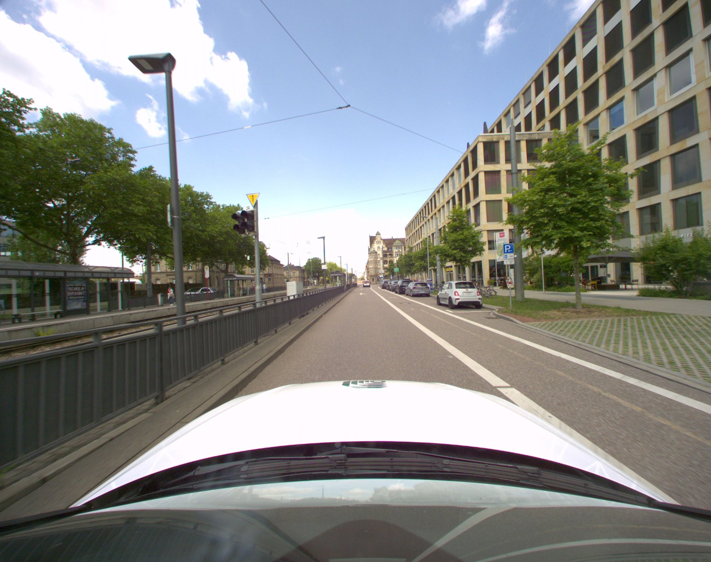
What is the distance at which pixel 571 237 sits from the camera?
11.0m

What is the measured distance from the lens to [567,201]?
10323 mm

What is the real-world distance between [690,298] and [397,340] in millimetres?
15492

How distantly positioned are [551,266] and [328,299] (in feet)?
61.0

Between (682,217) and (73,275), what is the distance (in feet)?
142

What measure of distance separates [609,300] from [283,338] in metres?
16.3

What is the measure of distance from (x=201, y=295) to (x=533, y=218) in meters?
30.8

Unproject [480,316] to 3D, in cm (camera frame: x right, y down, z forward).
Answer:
(502, 154, 1117)

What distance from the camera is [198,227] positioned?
3789 centimetres

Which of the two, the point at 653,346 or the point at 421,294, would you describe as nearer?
the point at 653,346

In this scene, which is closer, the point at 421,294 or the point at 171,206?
the point at 171,206

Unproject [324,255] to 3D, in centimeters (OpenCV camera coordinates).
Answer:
(-257, -169, 1897)

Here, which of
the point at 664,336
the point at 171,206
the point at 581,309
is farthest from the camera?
the point at 581,309

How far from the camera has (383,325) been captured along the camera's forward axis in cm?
933

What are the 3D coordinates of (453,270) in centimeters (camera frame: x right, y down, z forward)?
(1593, -158, 4586)

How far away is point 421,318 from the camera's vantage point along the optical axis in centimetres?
1073

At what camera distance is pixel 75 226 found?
28350 millimetres

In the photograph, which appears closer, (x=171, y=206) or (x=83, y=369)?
(x=83, y=369)

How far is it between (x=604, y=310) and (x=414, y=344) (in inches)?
385

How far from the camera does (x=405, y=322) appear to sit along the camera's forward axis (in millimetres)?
9966

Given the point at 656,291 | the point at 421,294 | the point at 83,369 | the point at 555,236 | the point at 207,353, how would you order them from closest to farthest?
1. the point at 83,369
2. the point at 207,353
3. the point at 555,236
4. the point at 656,291
5. the point at 421,294

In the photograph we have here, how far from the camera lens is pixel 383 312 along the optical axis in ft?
43.1

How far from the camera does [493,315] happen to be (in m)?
11.6
